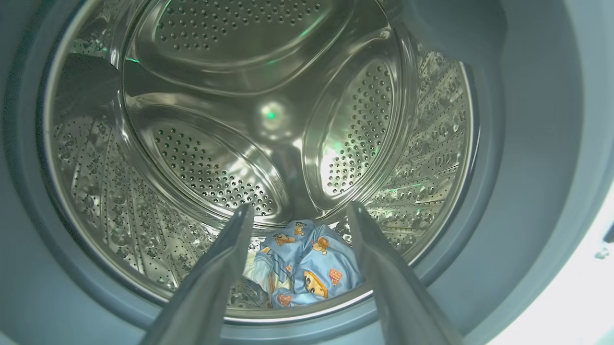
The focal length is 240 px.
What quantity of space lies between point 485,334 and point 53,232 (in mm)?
283

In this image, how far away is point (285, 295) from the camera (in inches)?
10.44

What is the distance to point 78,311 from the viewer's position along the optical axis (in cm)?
13.8

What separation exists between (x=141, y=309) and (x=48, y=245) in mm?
87

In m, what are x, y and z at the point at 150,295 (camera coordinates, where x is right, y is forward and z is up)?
(-0.130, 0.192, -0.110)

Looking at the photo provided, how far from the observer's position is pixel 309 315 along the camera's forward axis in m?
0.247

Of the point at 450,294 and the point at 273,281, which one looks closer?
the point at 450,294

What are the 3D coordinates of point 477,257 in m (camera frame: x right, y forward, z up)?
(0.125, 0.165, -0.067)

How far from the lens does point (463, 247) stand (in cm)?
17.9

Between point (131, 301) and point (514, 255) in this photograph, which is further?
point (131, 301)

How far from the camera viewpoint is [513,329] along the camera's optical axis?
0.500ft

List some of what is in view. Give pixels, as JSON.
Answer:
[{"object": "perforated steel drum", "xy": [269, 120]}]

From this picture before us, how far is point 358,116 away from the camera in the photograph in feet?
1.368

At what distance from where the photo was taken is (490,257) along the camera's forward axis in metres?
0.154

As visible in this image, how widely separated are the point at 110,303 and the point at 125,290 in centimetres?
1.5

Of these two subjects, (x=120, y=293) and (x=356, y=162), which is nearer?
(x=120, y=293)

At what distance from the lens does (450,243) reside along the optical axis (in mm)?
193

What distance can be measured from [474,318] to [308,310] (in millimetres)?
158
